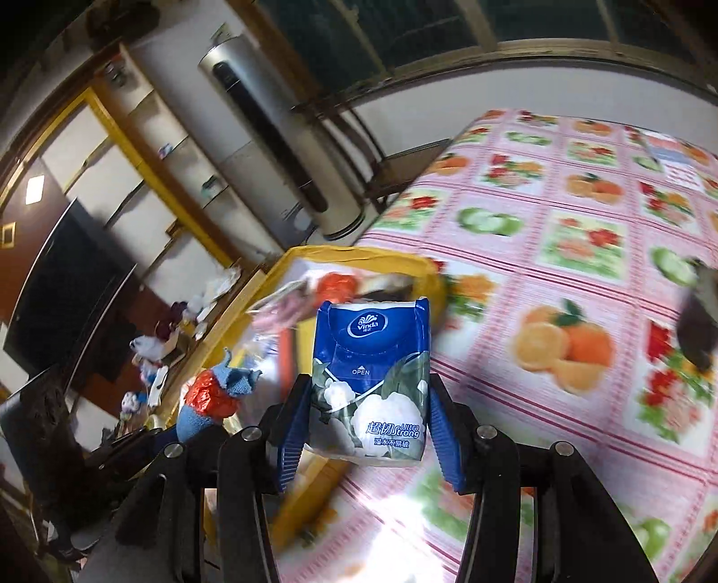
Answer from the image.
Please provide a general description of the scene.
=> The photo shows an indoor room viewed at a tilt, with a gripper holding a packaged item above a table covered by a fruit- and flower-patterned cloth. A container filled with assorted items rests at the edge of the table. In the background there are a chair, a tall silver appliance, shelving, a large dark screen and a row of windows.
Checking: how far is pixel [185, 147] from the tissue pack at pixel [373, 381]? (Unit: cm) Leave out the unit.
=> 206.1
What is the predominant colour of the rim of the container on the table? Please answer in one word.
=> Yellow
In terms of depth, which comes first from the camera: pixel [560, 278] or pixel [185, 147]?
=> pixel [560, 278]
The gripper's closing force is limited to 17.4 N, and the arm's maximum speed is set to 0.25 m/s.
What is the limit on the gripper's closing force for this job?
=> 17.4 N
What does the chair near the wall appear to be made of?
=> Dark wood
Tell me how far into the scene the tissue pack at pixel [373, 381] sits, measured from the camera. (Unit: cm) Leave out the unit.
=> 10.9
